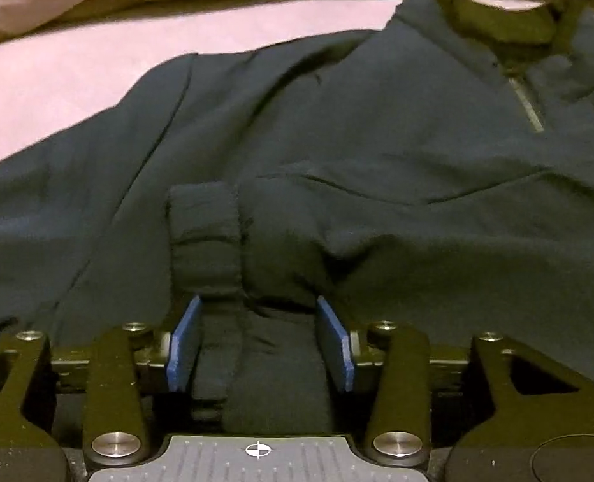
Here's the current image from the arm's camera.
**how far away is point column 415, row 227 from the camera in this shot
No need to be exact. Tell me briefly.**
It's roughly 158 mm from the lens.

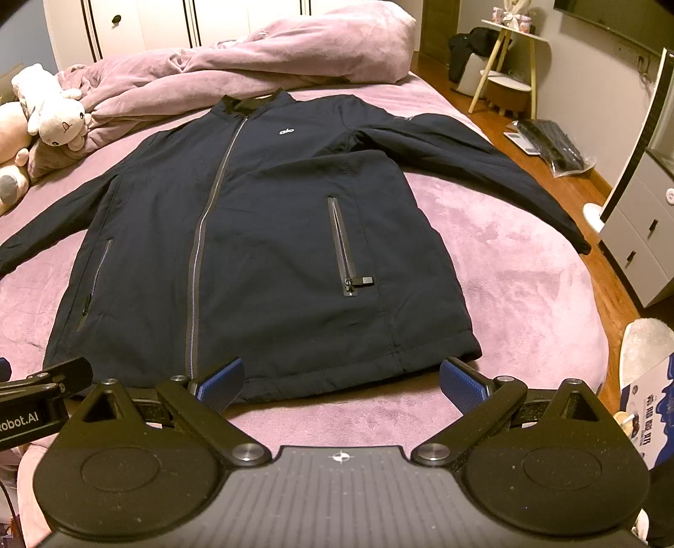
**how far away is point column 366, row 433 from the camera in this shot
No need to be exact. Tell me briefly.**
It's roughly 264 mm from the lens.

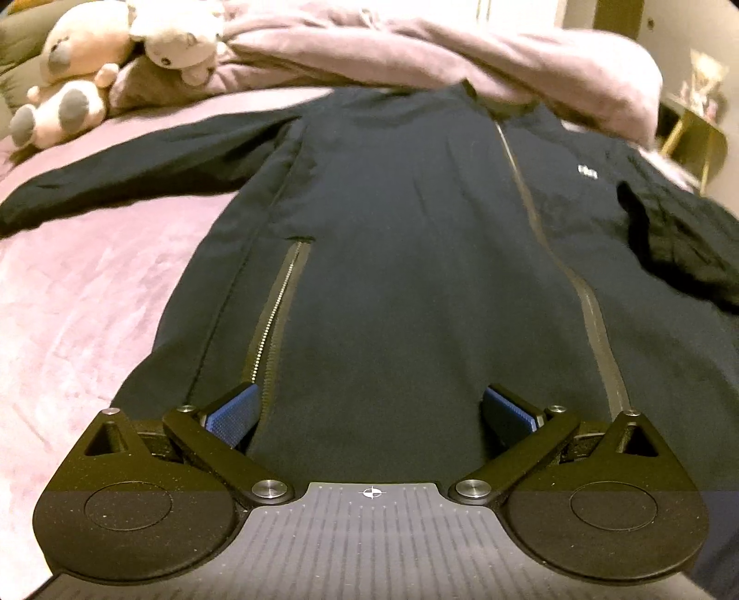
**how far away is point column 320, row 350 from the camera in this shot
No need to be exact. Tell me briefly.**
It's roughly 149 mm from the lens.

